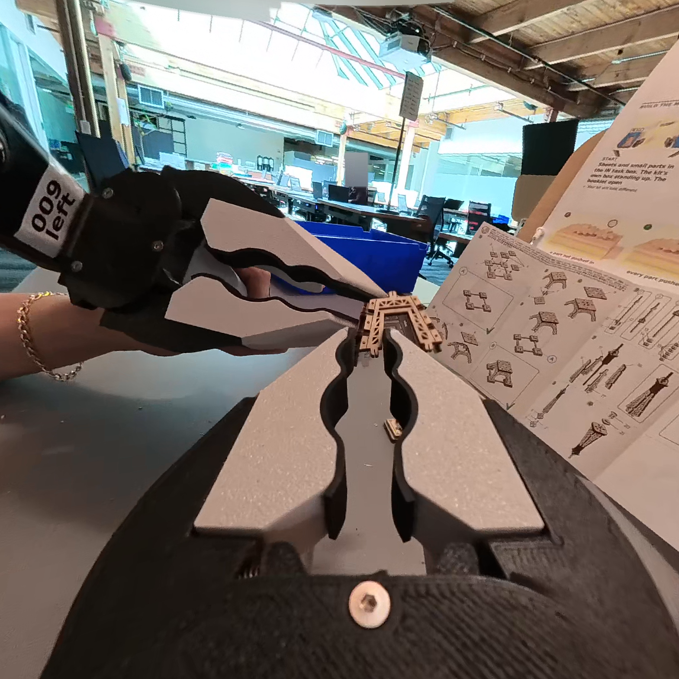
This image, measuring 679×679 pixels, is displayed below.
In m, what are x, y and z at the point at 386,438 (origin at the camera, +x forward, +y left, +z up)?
(0.276, -0.040, -0.081)

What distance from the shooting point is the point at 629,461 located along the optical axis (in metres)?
0.236

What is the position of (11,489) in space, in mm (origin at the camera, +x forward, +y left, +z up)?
(202, 177, -83)

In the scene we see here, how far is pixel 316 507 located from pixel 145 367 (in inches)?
12.71

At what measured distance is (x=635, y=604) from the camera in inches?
1.84

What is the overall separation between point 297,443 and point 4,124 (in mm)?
158

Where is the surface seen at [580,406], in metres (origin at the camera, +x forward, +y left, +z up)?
(0.277, -0.207, -0.057)

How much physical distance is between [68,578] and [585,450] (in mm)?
334

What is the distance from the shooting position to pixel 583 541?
0.182ft

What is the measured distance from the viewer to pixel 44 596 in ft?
0.503

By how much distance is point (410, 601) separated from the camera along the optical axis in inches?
1.84

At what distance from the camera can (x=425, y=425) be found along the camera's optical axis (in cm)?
8.3

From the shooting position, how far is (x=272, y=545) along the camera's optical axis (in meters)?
0.059

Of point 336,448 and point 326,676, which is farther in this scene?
point 336,448

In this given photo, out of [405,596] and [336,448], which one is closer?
[405,596]

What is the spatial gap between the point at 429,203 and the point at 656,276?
13.848 ft

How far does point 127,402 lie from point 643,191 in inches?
20.40

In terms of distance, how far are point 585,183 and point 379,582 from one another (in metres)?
0.492

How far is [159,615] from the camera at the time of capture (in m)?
0.052

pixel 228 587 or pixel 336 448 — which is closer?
pixel 228 587

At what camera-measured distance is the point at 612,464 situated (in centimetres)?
24.4
